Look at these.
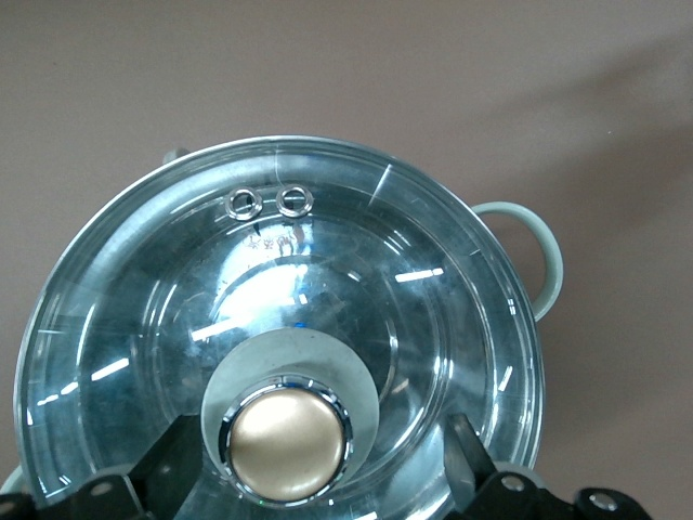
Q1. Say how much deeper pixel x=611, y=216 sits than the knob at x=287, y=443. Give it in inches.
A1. 8.4

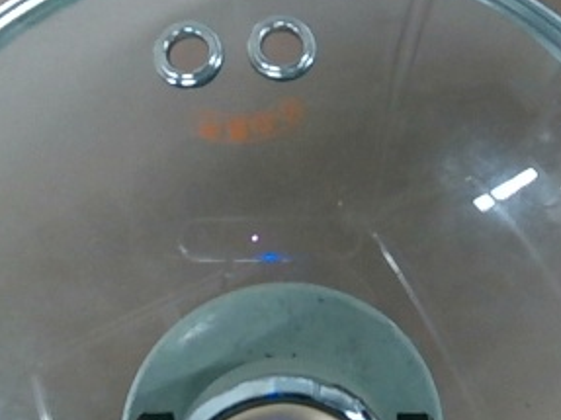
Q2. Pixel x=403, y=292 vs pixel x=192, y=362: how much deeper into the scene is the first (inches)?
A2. 2.2

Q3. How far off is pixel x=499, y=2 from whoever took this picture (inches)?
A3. 7.0

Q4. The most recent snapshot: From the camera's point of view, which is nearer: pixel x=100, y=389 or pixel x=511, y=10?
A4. pixel x=511, y=10

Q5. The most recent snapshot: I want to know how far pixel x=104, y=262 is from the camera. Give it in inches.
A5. 8.2

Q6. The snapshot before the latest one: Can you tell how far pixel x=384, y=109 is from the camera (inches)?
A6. 13.1

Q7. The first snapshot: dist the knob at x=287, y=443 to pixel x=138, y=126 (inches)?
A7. 11.0

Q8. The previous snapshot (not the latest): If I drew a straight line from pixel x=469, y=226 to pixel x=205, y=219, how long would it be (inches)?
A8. 5.1

